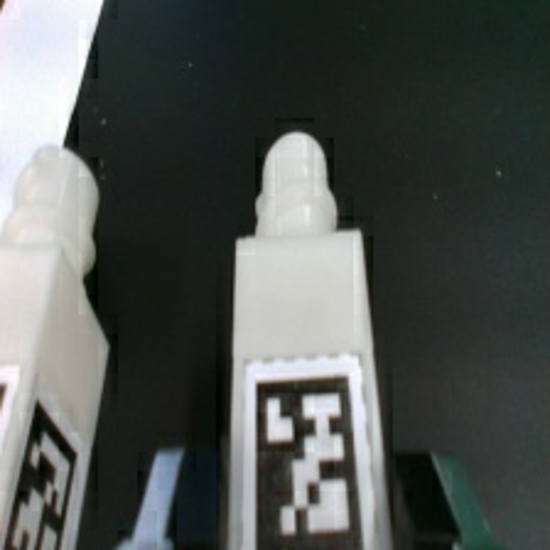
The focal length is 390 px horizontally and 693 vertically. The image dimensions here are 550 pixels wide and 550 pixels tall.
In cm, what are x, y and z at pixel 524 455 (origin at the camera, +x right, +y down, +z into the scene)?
(6.6, 2.8, 10.5)

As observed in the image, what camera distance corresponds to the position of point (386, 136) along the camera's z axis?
14.6 centimetres

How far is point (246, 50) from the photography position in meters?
0.167

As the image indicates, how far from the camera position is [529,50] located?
6.23 inches

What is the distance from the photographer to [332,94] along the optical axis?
155 millimetres

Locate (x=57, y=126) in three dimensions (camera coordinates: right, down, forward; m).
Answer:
(-0.088, -0.032, 0.155)

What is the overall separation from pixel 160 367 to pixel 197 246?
27 mm

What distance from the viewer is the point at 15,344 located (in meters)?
0.088

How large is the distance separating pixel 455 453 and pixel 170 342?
84mm

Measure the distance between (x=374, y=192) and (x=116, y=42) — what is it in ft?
0.389

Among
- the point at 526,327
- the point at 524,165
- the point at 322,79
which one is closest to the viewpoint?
the point at 526,327

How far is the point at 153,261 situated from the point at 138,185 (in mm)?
22

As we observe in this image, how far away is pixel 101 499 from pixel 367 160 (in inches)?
4.15

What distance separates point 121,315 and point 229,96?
0.214 ft

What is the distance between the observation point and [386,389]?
0.113 metres

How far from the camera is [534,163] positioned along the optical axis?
138 mm

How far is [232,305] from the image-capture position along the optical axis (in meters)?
0.124

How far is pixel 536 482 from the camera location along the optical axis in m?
0.102

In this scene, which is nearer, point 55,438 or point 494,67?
point 55,438

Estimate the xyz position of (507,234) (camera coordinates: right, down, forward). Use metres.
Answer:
(0.075, -0.007, 0.129)

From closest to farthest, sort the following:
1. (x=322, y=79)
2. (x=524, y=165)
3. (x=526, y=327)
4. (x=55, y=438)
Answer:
(x=55, y=438), (x=526, y=327), (x=524, y=165), (x=322, y=79)

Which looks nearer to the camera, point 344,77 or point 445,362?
point 445,362

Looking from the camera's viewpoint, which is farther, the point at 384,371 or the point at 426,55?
the point at 426,55
